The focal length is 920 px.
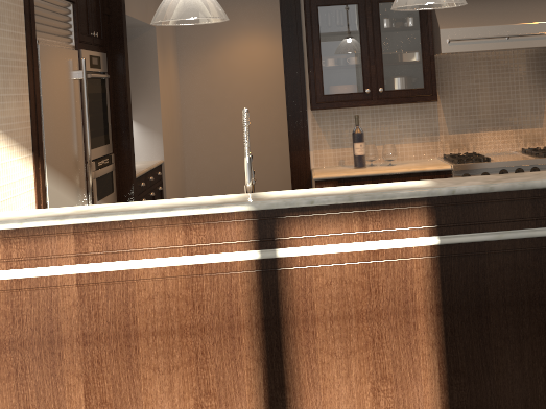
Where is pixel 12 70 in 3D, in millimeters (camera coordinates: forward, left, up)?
(4418, 1229, 635)

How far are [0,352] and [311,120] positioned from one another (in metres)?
3.59

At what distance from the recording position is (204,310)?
3.61m

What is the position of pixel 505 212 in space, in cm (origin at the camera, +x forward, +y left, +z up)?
(353, -89, -3)

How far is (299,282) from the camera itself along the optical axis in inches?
141

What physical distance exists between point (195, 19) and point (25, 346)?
4.73 feet

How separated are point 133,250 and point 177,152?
6.36 metres

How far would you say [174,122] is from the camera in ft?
31.9

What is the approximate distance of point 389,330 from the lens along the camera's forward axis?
3.60m

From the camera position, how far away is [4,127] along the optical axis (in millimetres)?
4291

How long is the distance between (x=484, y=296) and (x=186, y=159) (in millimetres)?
7106

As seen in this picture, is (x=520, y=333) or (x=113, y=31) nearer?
(x=520, y=333)

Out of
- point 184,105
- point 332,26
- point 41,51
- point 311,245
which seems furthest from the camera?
point 184,105

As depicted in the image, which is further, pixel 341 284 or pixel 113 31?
pixel 113 31

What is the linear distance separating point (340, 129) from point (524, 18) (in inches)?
61.9

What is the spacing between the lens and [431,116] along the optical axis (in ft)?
22.2

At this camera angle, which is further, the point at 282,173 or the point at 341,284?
the point at 282,173

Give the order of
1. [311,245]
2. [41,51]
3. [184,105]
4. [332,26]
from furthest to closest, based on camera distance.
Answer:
[184,105] → [332,26] → [41,51] → [311,245]

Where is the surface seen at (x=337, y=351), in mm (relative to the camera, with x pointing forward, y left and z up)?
(3616, -249, -550)

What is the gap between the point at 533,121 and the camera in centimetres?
676

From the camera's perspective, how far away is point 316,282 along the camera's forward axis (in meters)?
3.59

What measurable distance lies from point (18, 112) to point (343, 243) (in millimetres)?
1855

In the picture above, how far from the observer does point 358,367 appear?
3623 mm
